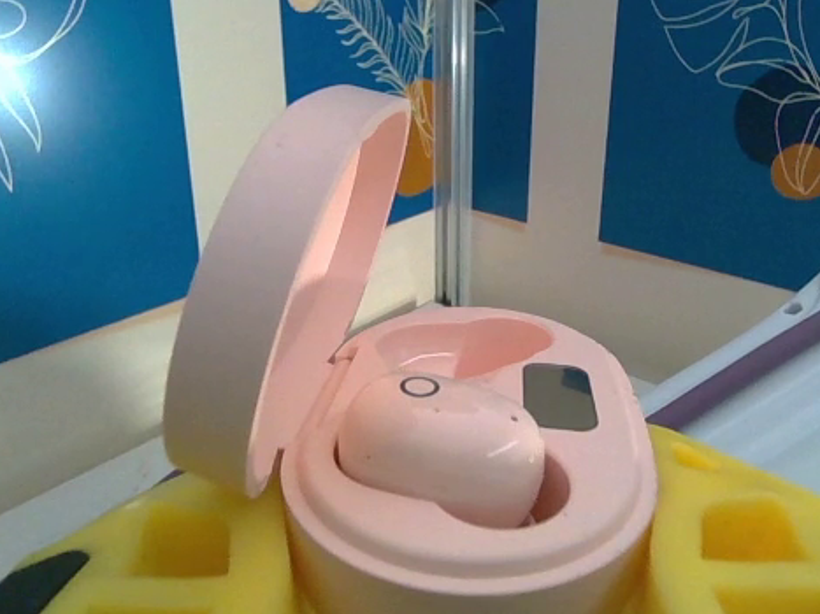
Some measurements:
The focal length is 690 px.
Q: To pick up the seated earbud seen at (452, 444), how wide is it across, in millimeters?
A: 13 mm
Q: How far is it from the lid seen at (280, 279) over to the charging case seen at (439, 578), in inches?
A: 1.1 in
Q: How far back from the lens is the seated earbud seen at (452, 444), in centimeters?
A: 6.6 cm
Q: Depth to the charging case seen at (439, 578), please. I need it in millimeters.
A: 58 mm
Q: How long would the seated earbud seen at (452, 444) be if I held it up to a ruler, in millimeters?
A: 21 mm
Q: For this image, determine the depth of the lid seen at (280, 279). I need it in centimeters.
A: 5.9 cm
